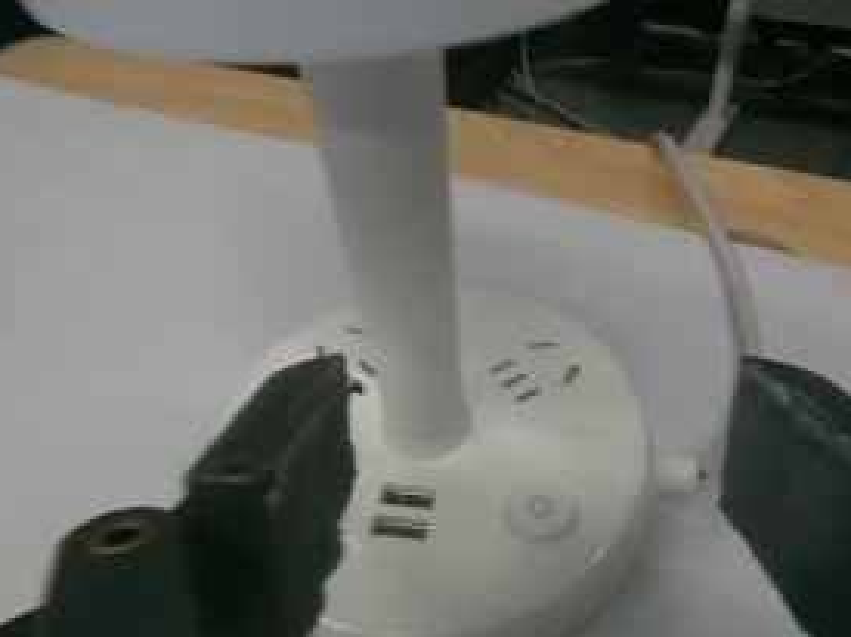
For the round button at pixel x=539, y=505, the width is 0.015m.
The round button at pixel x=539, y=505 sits 0.159m from the camera.
